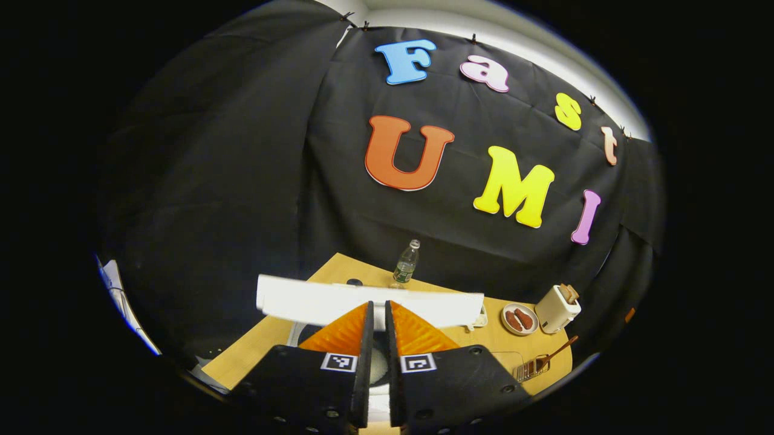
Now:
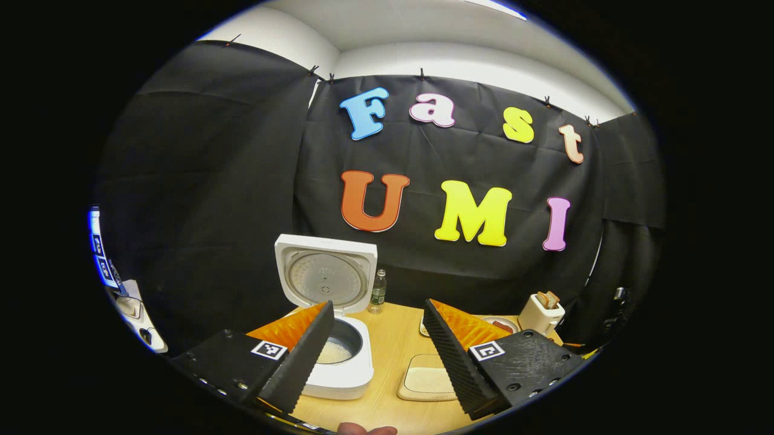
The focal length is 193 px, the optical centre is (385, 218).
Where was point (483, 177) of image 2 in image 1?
[531, 151]
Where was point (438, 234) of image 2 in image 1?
[477, 203]
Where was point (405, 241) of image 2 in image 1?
[439, 207]
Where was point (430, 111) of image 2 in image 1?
[483, 73]
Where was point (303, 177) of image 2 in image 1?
[320, 120]
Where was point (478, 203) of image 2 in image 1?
[522, 177]
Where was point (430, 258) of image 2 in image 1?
[463, 230]
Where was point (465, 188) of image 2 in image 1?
[512, 158]
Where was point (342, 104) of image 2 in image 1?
[378, 48]
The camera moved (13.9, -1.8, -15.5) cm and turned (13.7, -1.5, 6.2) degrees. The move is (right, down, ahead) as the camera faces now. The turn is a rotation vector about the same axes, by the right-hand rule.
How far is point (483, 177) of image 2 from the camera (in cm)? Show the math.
In image 1: (531, 151)
Lens distortion: too large to triangulate
Depth ≈ 78.8 cm
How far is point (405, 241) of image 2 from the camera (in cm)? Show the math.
In image 1: (439, 207)
Lens distortion: small
With the camera's turn undone = (439, 207) rotated by (-13.7, 1.5, -6.2) degrees = (446, 247)
Shift in x = 446 - 405 = 41 px
Pixels from centre = 446 - 385 = 61 px
Depth = (focal length · move right - pixels from centre · move ahead) / shift = (193 · 13.9 - 61 · (-15.5)) / 41 = (2682.7 - (-945.5)) / 41 = 3628.2 / 41 = 88.5 cm
